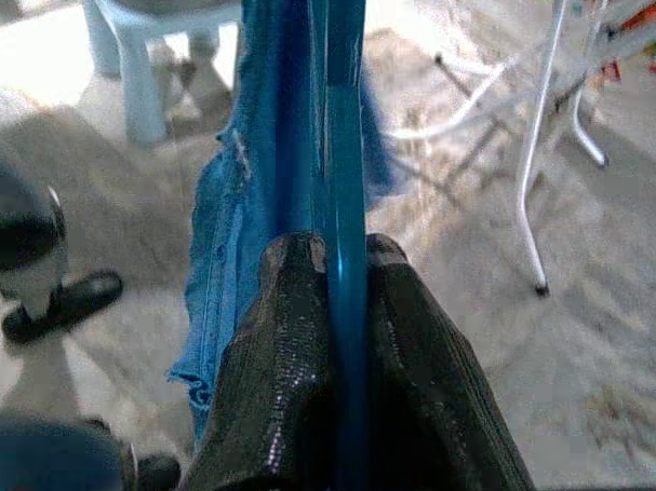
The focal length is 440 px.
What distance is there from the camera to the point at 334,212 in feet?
0.235

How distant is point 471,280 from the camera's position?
38.80 inches

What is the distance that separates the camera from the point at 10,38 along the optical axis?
1.047 m

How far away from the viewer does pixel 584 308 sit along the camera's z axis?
1.015 m

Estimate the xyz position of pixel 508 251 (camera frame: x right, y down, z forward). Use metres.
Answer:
(0.429, 0.016, 1.048)

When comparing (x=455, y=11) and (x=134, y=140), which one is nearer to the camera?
(x=134, y=140)

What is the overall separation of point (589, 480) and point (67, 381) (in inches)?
37.60

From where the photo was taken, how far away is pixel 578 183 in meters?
1.216

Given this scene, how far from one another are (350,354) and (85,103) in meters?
1.148

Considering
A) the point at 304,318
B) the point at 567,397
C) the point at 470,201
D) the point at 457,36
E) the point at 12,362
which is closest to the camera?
the point at 304,318

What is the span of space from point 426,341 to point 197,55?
124.7cm

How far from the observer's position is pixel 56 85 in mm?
1010

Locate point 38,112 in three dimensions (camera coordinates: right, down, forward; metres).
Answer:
(-0.641, -0.294, 0.966)

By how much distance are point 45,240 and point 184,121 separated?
621 mm

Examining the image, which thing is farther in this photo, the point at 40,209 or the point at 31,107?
the point at 31,107

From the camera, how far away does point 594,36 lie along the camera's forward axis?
88.5 centimetres

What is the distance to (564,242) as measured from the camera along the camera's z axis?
1.100 m

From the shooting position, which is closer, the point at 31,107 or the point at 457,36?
the point at 31,107

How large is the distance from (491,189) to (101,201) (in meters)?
0.921

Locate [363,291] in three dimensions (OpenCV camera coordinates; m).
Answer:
(0.005, 0.007, 0.068)

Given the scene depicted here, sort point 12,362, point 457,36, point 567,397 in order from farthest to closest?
1. point 457,36
2. point 567,397
3. point 12,362

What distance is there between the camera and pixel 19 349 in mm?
738

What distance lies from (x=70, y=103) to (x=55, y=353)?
0.580 m
